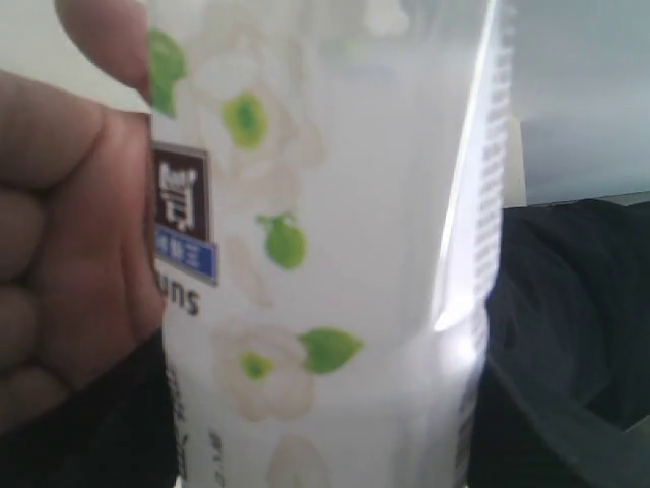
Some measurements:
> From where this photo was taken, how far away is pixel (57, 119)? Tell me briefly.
Pixel (57, 119) sits 94 millimeters from the camera.
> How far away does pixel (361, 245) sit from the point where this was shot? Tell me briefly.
The camera sees pixel (361, 245) at a depth of 68 millimeters.
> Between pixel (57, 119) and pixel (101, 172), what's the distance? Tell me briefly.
Pixel (57, 119) and pixel (101, 172) are 13 millimeters apart.
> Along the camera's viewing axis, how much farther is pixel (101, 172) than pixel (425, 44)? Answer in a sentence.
Compared with pixel (425, 44), pixel (101, 172) is farther from the lens by 38 millimeters.
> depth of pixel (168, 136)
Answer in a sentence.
Seen from the camera, pixel (168, 136) lies at a depth of 72 millimeters.
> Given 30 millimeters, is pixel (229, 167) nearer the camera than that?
No.
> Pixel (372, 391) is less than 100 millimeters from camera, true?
Yes.
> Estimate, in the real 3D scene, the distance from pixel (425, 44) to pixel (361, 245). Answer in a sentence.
Pixel (361, 245) lies at a distance from pixel (425, 44) of about 27 millimeters.
